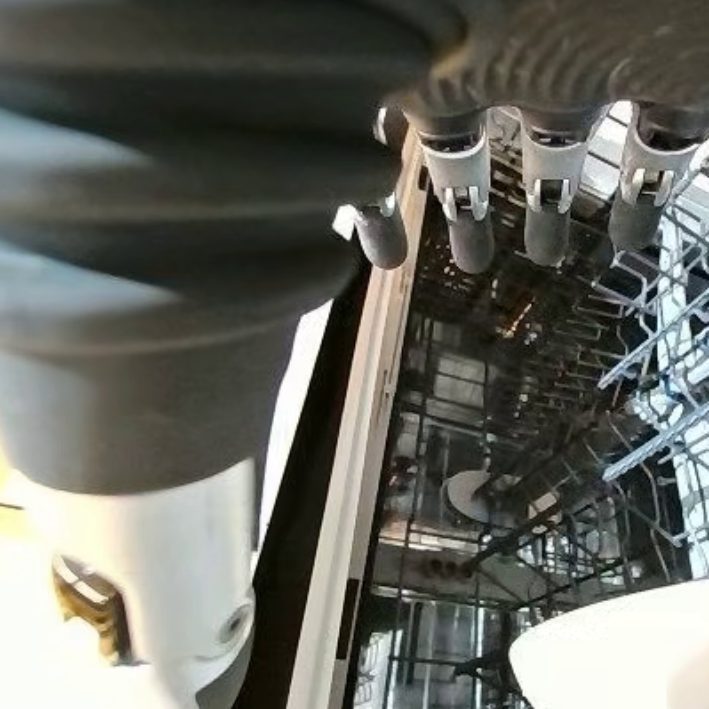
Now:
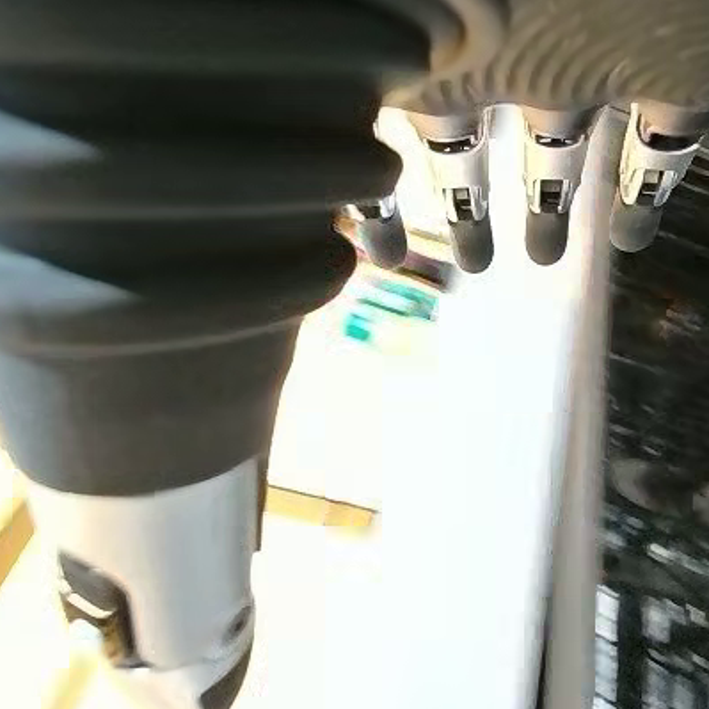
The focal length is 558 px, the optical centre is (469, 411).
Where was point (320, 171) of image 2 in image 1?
on the gripper
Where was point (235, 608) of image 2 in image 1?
on the gripper
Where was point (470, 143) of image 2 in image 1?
on the gripper
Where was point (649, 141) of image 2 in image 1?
on the gripper
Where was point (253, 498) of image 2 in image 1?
on the gripper
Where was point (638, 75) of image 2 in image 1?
on the gripper
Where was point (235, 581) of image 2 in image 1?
on the gripper
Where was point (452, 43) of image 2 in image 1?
on the gripper
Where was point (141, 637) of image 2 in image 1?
on the gripper
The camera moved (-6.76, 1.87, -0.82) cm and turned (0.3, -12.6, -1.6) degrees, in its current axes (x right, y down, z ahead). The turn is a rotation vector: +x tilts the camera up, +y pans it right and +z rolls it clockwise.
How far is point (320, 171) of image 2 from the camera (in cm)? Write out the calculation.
Match in image 1: it moves with the camera, so can't triangulate
Estimated depth ≈ 5.7 cm
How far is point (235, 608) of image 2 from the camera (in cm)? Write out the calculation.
Match in image 1: it moves with the camera, so can't triangulate
Estimated depth ≈ 7.7 cm
